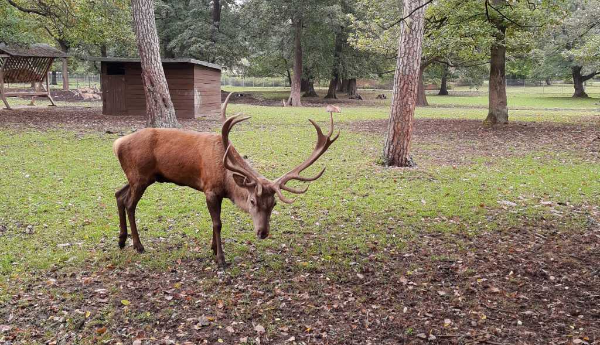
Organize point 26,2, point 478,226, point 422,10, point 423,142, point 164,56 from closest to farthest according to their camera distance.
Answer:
1. point 478,226
2. point 422,10
3. point 423,142
4. point 26,2
5. point 164,56

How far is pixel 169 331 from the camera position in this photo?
4055mm

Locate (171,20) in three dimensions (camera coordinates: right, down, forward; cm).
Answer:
(-1011, -1198, 3619)

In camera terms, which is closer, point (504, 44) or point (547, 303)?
point (547, 303)

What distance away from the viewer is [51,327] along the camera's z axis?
404 centimetres

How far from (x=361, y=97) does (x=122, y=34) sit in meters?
24.7

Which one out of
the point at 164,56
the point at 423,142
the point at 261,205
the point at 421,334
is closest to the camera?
the point at 421,334

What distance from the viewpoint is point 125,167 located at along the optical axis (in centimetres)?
549

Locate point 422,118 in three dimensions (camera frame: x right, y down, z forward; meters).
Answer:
(6.01, -2.67, 22.42)

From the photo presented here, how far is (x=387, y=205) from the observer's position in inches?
304

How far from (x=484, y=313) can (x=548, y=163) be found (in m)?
7.86

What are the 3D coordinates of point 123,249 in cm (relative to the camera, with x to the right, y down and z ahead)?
(-221, 96, 574)

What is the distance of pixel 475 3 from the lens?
46.4 feet

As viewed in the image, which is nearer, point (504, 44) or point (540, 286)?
point (540, 286)

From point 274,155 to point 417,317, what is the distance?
24.6ft

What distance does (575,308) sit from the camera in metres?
4.44

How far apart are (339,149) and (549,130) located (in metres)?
8.88

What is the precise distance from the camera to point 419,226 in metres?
6.75

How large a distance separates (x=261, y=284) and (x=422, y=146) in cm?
973

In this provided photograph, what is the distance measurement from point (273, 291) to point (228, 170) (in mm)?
1417

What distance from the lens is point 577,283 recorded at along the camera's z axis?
4.98 meters

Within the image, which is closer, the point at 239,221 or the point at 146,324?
the point at 146,324

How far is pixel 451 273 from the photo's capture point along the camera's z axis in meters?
5.27
